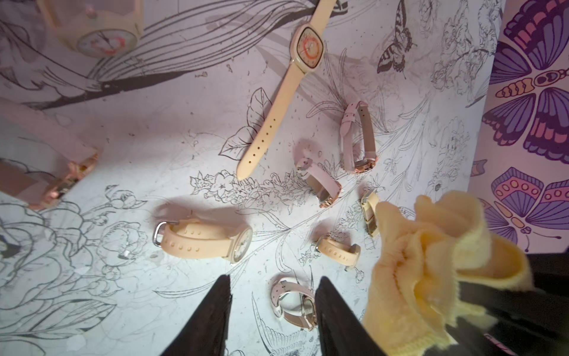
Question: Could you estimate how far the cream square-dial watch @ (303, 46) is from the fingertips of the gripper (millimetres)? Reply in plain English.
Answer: The separation between the fingertips and the cream square-dial watch @ (303, 46) measures 184 millimeters.

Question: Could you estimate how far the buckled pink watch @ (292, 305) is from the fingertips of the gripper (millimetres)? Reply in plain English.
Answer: The separation between the fingertips and the buckled pink watch @ (292, 305) measures 185 millimeters.

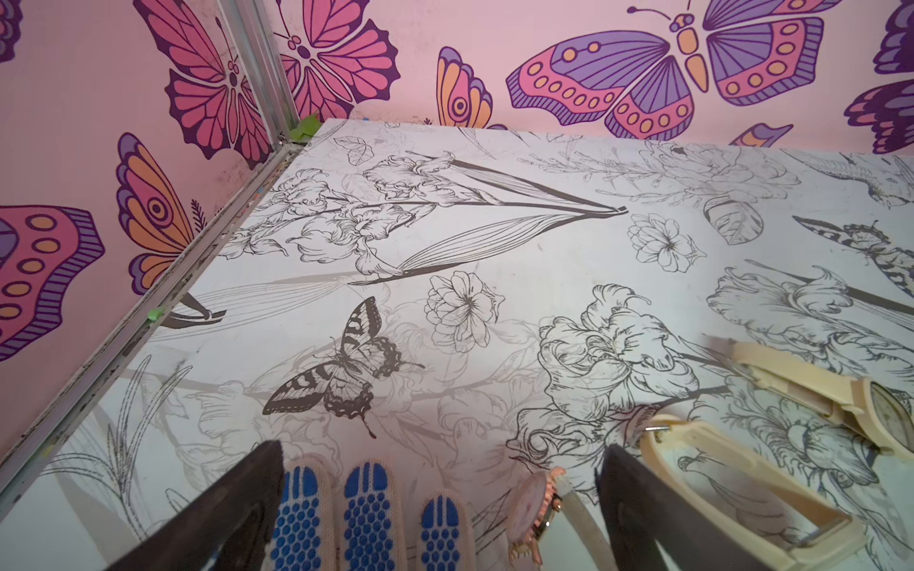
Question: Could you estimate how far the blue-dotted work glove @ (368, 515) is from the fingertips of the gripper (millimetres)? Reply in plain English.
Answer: The separation between the fingertips and the blue-dotted work glove @ (368, 515) measures 76 millimeters.

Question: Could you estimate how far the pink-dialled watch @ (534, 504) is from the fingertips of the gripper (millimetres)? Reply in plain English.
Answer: The separation between the fingertips and the pink-dialled watch @ (534, 504) measures 69 millimeters.

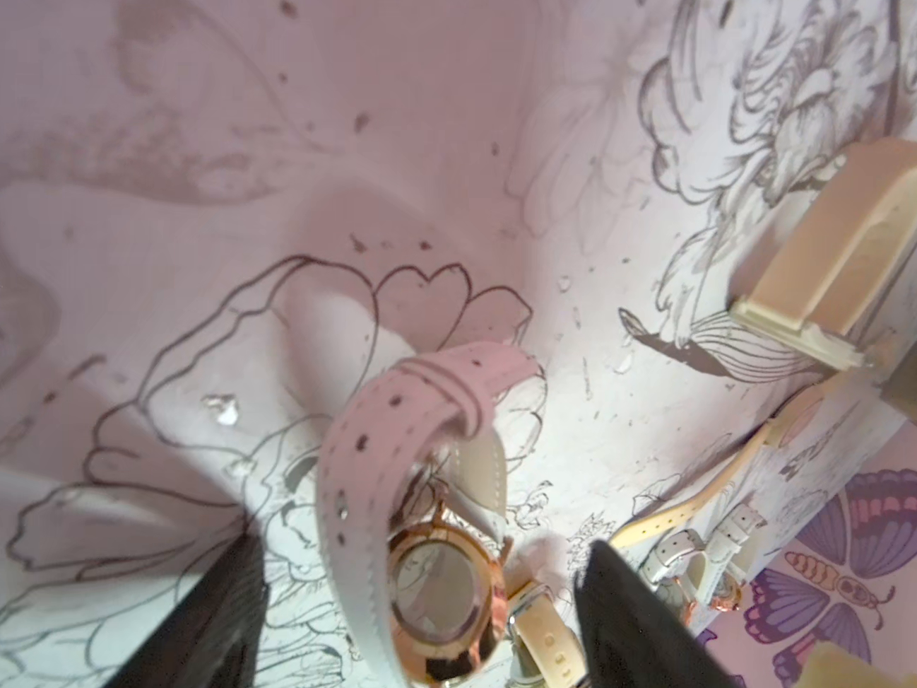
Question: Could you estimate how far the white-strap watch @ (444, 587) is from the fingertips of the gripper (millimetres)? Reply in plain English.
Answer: The separation between the fingertips and the white-strap watch @ (444, 587) measures 16 millimeters.

